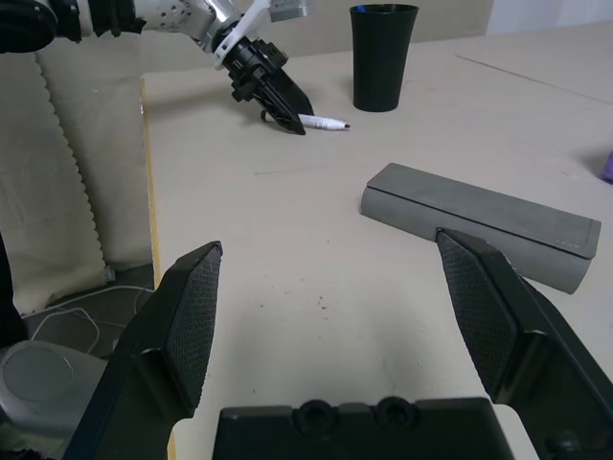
> What's the depth of the point at [506, 420] in this frame? (in metres) Just the number.
0.174
> What's the depth of the point at [365, 337] in this frame? (in metres) Just the number.
0.218
> What's the depth of the point at [103, 128] in this frame? (in metres) Just the number.
1.099
> What's the depth of the point at [513, 421] in this frame? (in metres) Just the number.
0.173
> What's the depth of the point at [310, 383] in this frame? (in metres) Just the number.
0.197
> What's the depth of the point at [548, 121] in this frame? (in metres) Just the number.
0.461
> Quick one: depth of the point at [269, 399]? (in metres) Just the number.
0.191
> Calculate the distance from the point at [548, 121] to the point at [365, 337]. (in metres) Just the number.
0.413
